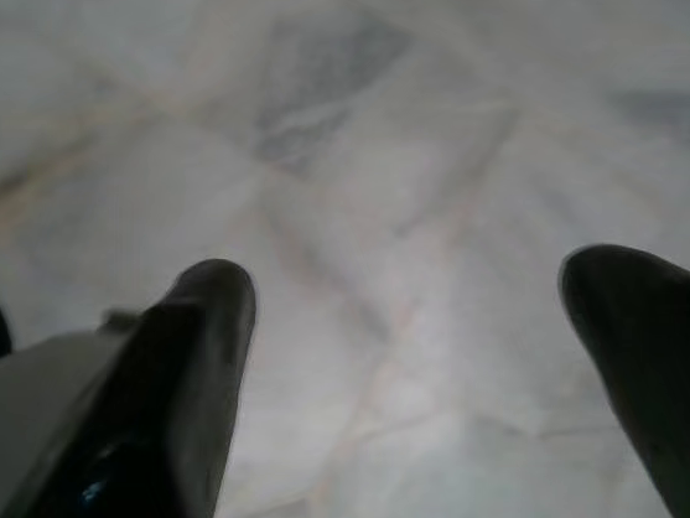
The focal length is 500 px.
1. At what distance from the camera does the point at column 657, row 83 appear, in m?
0.853
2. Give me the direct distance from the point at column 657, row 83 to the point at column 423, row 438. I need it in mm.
715
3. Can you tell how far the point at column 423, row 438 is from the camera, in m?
0.660
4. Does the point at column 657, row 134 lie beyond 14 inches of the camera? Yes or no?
yes
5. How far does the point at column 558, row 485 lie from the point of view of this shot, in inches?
27.7
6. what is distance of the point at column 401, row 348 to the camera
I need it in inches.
25.9
